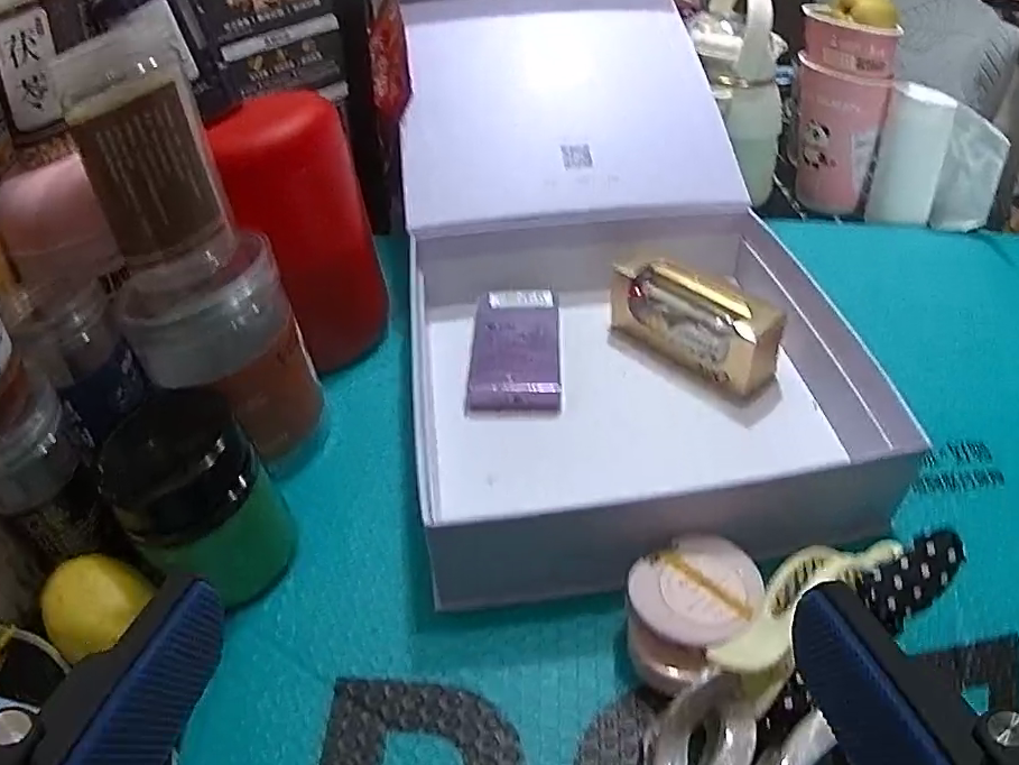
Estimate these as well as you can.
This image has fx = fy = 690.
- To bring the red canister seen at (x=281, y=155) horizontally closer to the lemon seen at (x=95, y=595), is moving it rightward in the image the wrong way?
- yes
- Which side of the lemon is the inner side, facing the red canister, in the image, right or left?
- right
